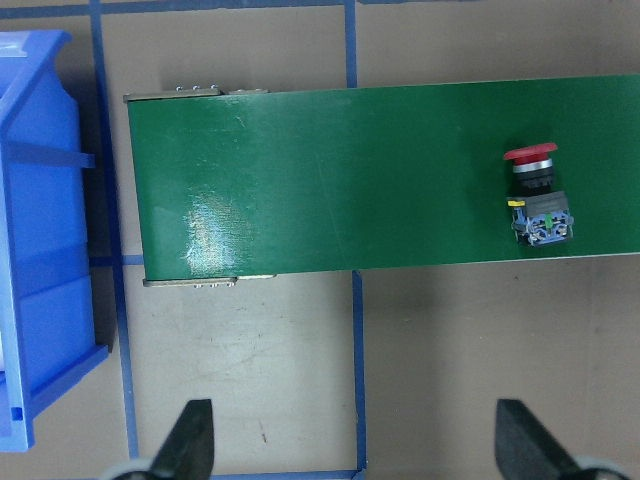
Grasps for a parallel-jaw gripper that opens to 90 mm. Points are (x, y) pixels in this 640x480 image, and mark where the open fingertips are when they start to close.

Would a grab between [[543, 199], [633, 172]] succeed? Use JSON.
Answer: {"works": false, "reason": "finger_hits_object"}

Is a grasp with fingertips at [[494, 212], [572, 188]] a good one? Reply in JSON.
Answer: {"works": true}

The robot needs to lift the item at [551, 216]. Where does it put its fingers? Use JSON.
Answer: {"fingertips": [[497, 209], [569, 187]]}

